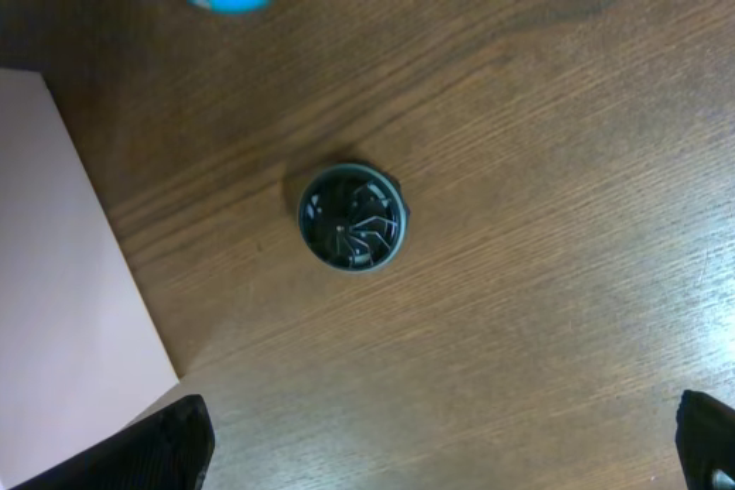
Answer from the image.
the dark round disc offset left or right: left by 0.038 m
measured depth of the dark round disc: 0.216 m
